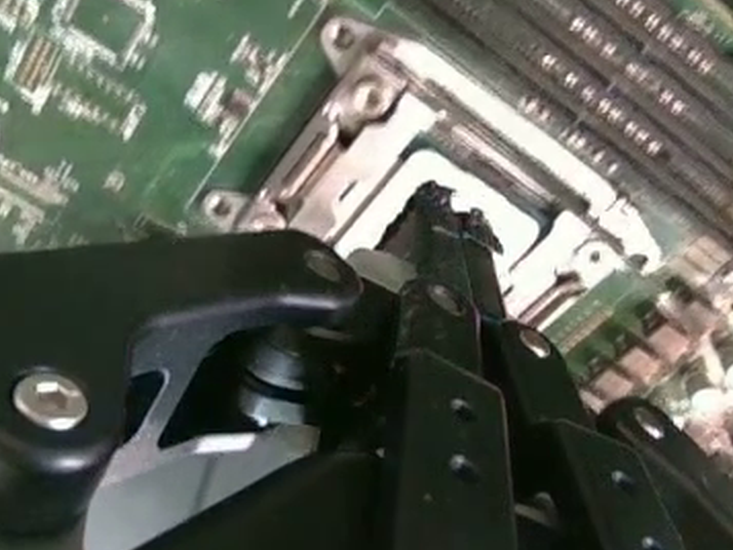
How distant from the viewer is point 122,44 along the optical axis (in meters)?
0.19

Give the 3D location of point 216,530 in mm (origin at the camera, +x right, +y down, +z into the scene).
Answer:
(-13, 22, 70)

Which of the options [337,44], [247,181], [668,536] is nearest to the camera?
[668,536]

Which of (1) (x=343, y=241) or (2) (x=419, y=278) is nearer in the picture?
(2) (x=419, y=278)

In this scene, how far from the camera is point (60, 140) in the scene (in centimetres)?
20.7

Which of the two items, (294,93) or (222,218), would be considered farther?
(222,218)

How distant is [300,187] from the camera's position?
0.658 feet

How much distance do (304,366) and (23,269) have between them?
39mm

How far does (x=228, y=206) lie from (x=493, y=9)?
0.08 metres

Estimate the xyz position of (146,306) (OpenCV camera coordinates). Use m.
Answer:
(-0.023, 0.003, 0.087)

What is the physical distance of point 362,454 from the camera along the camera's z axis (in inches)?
3.43

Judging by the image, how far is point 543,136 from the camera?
0.630 feet

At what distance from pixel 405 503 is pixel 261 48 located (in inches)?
5.43

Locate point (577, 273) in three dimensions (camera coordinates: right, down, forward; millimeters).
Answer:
(54, 0, 208)

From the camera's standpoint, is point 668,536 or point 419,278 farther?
point 419,278

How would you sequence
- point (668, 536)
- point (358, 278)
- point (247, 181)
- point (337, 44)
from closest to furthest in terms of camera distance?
point (668, 536) → point (358, 278) → point (337, 44) → point (247, 181)

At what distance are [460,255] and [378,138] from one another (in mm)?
53

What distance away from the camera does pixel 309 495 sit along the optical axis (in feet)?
0.26

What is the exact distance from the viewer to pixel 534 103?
0.615 feet

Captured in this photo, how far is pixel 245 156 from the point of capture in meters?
0.20

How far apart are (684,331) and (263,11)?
0.442ft

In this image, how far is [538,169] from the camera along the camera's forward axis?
0.644 feet
